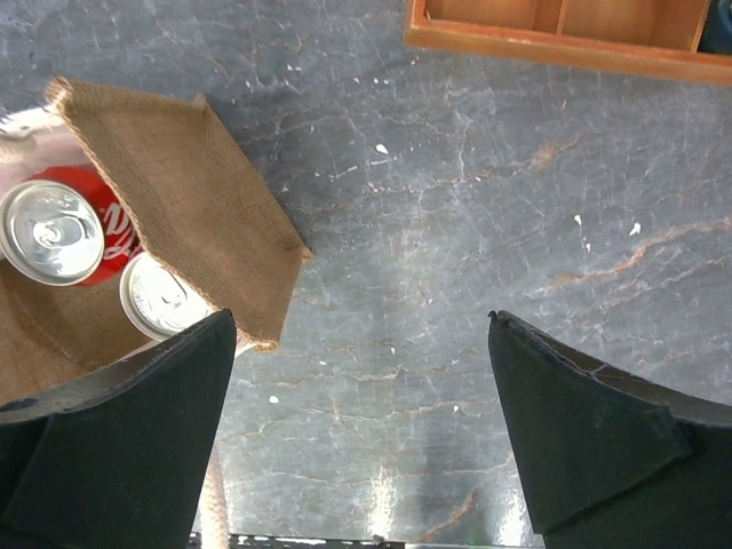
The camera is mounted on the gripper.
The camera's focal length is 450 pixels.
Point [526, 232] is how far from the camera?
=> The camera is 345 millimetres from point [526, 232].
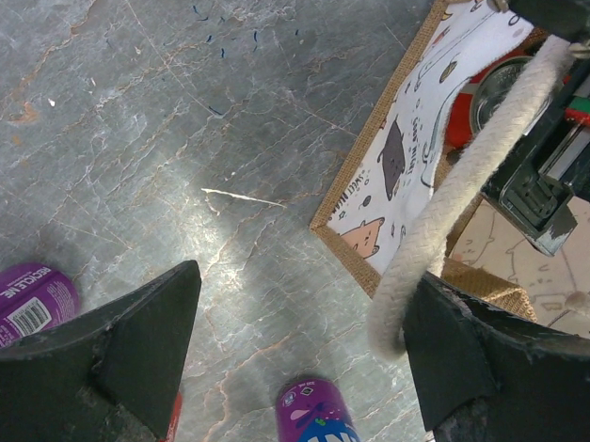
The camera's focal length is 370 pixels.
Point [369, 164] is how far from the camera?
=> The camera is 293 millimetres from point [369, 164].
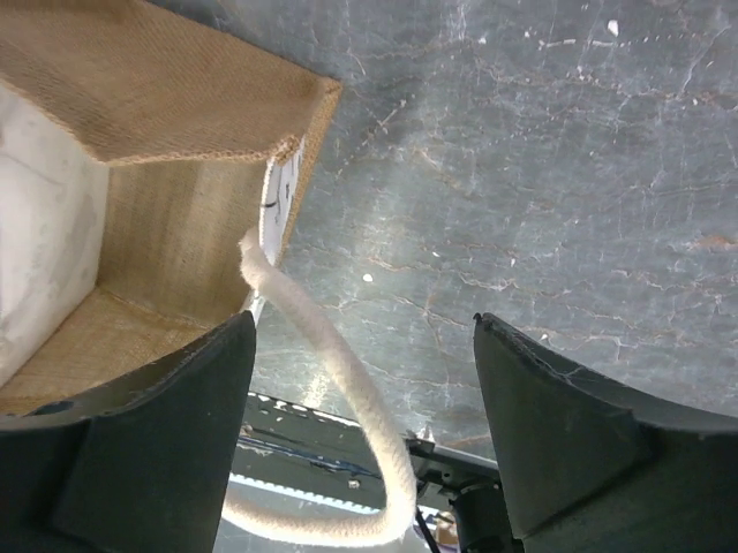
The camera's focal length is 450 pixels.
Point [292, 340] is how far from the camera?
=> The camera is 380 millimetres from point [292, 340].
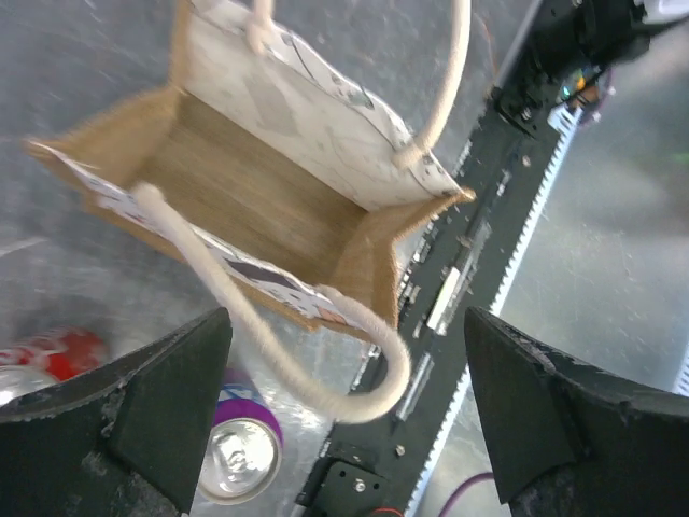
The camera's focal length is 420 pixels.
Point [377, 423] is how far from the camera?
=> The camera is 418 millimetres from point [377, 423].
